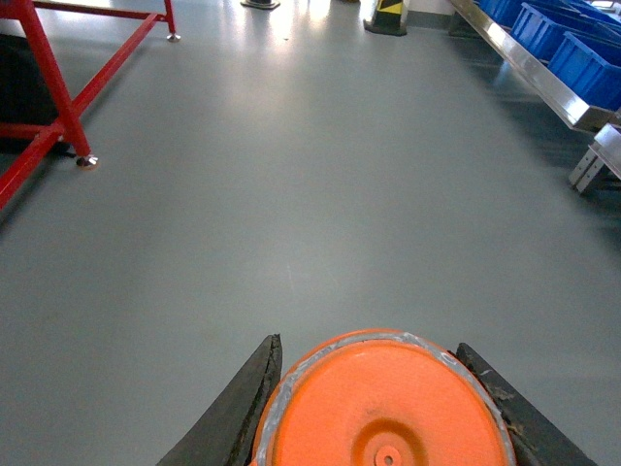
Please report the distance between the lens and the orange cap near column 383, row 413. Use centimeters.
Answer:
Around 6.7 cm.
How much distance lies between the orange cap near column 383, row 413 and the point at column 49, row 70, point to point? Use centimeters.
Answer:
Around 163.8 cm.
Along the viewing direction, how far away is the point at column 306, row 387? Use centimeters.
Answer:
7.1 cm.
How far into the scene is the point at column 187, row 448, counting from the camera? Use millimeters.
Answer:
It's roughly 64 mm from the lens.
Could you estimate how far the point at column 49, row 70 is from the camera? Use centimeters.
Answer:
Approximately 129.0 cm.
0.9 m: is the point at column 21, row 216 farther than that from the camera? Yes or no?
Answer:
Yes
